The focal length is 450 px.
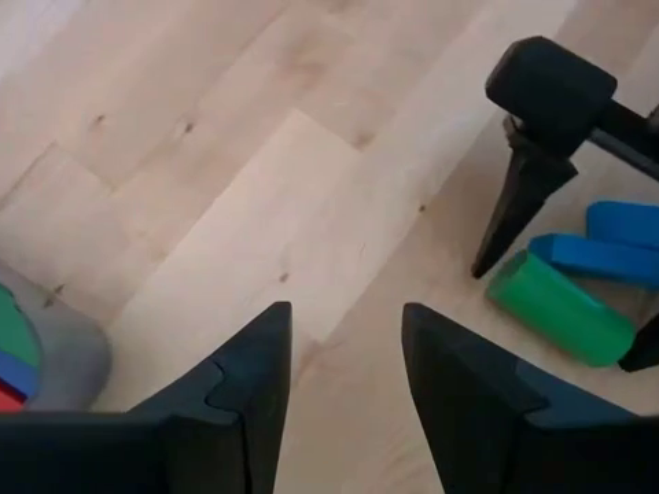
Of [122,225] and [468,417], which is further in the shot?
[122,225]

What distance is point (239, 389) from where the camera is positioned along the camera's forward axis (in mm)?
64

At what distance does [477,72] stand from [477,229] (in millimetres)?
98

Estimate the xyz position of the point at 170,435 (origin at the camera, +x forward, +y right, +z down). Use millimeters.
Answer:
(36, -13, 16)

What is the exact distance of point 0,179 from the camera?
0.234m

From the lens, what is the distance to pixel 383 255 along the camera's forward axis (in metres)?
0.242

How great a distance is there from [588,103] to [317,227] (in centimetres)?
13.3

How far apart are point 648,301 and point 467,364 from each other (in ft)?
0.755

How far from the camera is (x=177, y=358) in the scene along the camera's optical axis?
221 millimetres

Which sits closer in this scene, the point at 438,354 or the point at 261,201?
the point at 438,354

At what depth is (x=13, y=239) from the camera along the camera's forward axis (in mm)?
228

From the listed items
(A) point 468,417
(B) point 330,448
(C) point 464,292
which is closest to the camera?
(A) point 468,417

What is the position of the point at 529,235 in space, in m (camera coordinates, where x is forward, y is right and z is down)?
(0.251, 0.110, -0.006)

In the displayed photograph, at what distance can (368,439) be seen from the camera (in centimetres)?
22.0

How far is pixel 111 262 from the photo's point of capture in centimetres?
22.9

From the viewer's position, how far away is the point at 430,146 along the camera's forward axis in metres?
0.258

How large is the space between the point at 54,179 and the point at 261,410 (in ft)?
0.745

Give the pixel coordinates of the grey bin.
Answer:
[28, 336]
